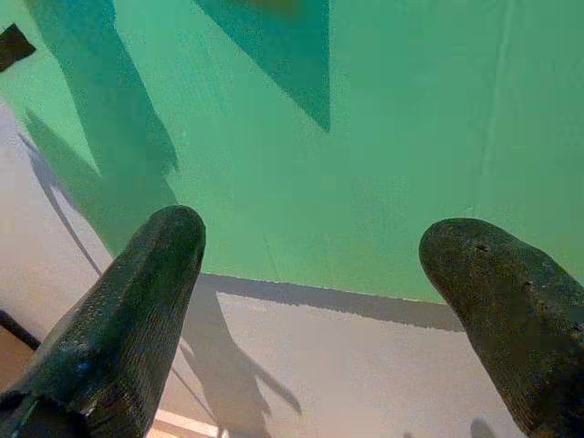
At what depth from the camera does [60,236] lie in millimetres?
354

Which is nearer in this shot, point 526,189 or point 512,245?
point 512,245

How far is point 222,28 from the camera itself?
15.6cm

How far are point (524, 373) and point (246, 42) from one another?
148mm

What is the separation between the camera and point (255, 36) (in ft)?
0.501

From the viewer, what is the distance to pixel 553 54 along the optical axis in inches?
4.85

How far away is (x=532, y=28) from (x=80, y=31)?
197 mm

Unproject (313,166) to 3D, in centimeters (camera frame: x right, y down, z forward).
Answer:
(1.1, -2.4, 18.6)

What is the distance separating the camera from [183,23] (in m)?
0.162

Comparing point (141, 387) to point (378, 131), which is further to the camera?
point (378, 131)

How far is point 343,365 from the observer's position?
0.327 m

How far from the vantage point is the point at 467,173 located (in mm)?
159

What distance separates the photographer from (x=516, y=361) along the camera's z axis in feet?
0.225

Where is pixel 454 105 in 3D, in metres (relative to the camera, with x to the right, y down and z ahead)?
(0.064, -0.043, 0.144)

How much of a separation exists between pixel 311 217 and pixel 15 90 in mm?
202

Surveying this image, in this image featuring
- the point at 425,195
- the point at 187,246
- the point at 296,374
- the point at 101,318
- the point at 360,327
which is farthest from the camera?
the point at 296,374

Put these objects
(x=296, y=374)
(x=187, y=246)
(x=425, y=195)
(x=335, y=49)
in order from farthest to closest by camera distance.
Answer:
1. (x=296, y=374)
2. (x=425, y=195)
3. (x=335, y=49)
4. (x=187, y=246)

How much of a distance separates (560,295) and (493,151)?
0.333ft

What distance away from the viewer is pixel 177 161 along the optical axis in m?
0.219

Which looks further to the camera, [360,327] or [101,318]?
[360,327]

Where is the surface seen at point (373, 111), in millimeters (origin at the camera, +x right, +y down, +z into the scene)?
(35, -44, 157)

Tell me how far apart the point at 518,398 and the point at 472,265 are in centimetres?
2.6

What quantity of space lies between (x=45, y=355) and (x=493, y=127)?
156 mm
